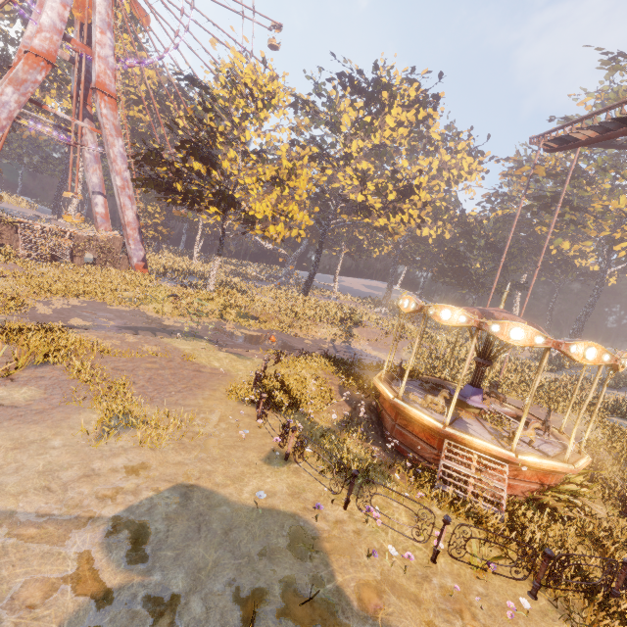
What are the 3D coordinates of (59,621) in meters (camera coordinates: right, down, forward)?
(-3.23, 3.91, 3.98)

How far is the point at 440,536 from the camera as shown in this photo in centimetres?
637

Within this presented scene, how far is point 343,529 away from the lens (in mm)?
6641

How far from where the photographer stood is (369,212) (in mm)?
36438

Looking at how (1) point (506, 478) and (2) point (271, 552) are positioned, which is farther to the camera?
(1) point (506, 478)

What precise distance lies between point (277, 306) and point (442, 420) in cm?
2478

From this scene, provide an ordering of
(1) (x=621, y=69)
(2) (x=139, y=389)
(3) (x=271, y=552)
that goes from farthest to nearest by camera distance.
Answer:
(1) (x=621, y=69)
(2) (x=139, y=389)
(3) (x=271, y=552)

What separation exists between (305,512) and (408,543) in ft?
7.50

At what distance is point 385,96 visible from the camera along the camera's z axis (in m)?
33.7

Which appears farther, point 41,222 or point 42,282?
point 41,222

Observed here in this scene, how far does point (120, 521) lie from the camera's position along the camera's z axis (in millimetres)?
5535

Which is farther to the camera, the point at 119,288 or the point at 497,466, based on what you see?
the point at 119,288

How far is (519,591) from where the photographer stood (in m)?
6.29

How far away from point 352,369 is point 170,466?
11228 mm

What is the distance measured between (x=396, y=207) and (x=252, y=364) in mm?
28356

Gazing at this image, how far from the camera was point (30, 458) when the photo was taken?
20.8ft

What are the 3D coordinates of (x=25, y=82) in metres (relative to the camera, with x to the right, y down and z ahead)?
(-20.89, -16.77, 22.78)

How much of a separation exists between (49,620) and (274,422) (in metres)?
6.50

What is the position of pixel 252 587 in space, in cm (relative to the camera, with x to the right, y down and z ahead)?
(-98, 439, 503)

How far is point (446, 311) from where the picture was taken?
1029 centimetres

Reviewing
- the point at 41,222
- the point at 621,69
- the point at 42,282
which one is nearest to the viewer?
the point at 42,282

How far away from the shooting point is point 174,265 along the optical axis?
49219 mm

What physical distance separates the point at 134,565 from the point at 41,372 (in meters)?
7.47
